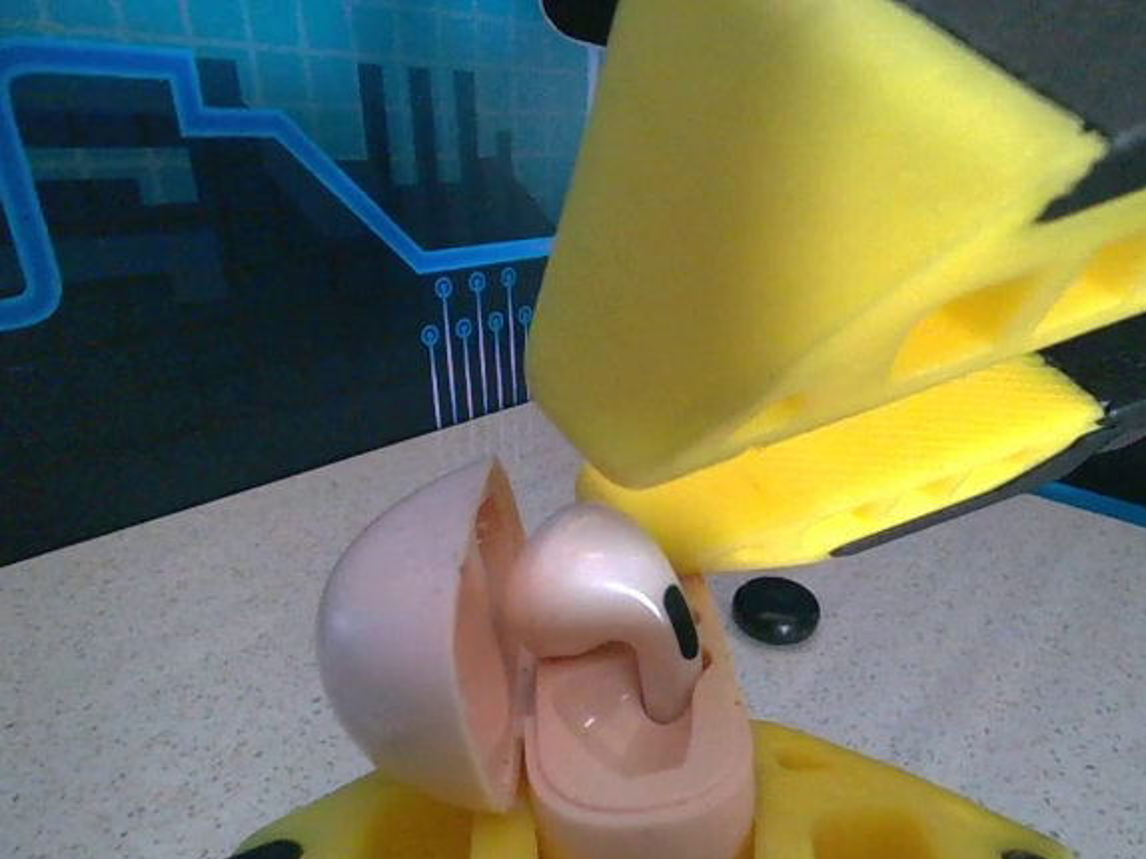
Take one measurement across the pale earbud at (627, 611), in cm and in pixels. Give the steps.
Real span: about 2.0 cm
Endpoints: (521, 554), (700, 651)
Apparent span = sqrt((700 - 521)^2 + (651 - 554)^2) = 204 px
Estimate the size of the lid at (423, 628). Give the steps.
Real span: about 2.8 cm
Endpoints: (415, 494), (433, 795)
Apparent span = sqrt((433 - 415)^2 + (795 - 494)^2) = 302 px
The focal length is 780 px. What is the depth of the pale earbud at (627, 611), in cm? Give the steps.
Distance = focal length * real span / apparent span = 780 * 2.0 / 204 = 7.6 cm
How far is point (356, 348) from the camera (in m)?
0.63
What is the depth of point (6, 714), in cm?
36.1
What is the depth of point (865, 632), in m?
0.44
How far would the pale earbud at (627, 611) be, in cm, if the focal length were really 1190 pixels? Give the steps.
Distance = focal length * real span / apparent span = 1190 * 2.0 / 204 = 11.7 cm
